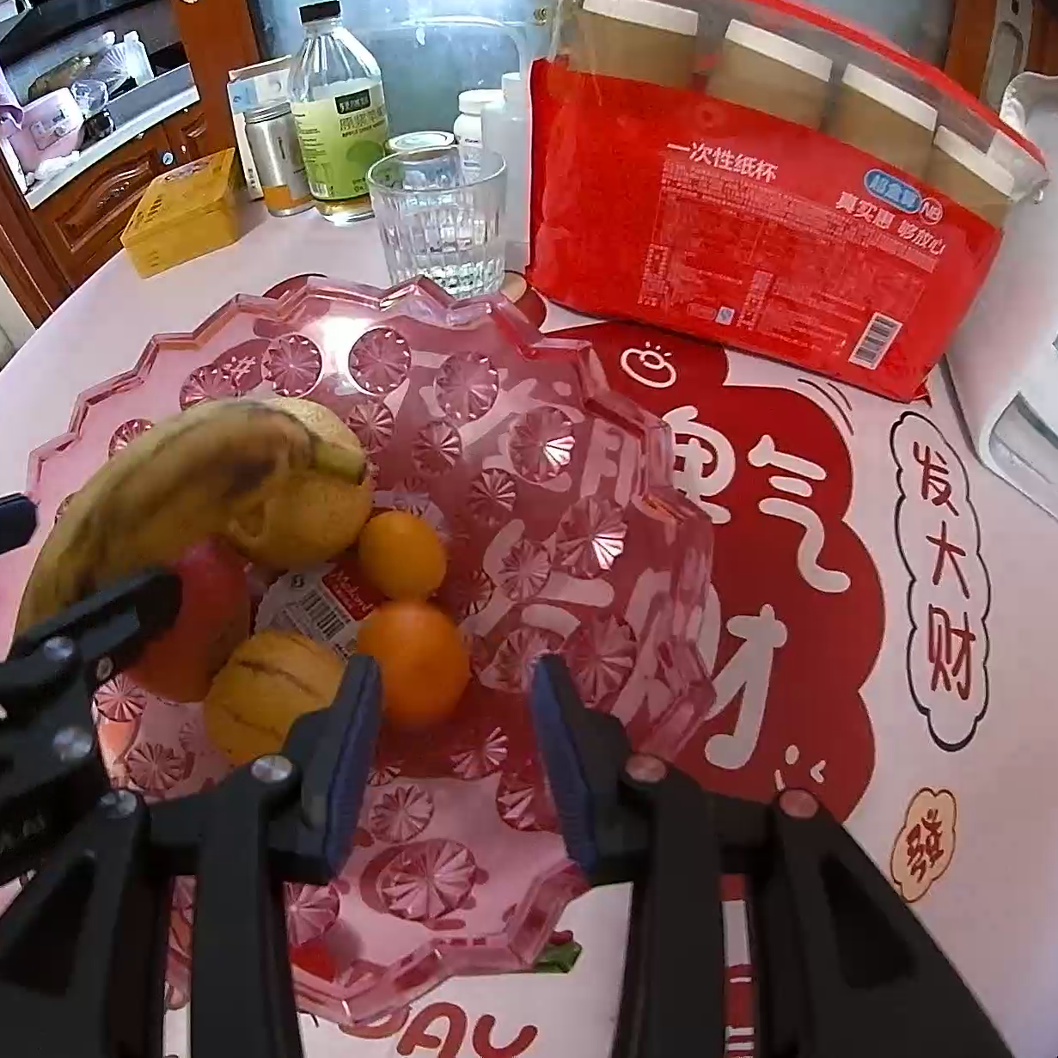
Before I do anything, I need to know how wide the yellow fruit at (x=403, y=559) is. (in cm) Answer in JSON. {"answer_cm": 3.6}
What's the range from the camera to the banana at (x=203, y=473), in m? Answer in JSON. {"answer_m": 0.144}
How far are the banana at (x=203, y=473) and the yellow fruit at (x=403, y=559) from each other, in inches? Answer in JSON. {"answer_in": 3.1}
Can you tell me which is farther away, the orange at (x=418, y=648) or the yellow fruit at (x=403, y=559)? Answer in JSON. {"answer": "yellow fruit"}
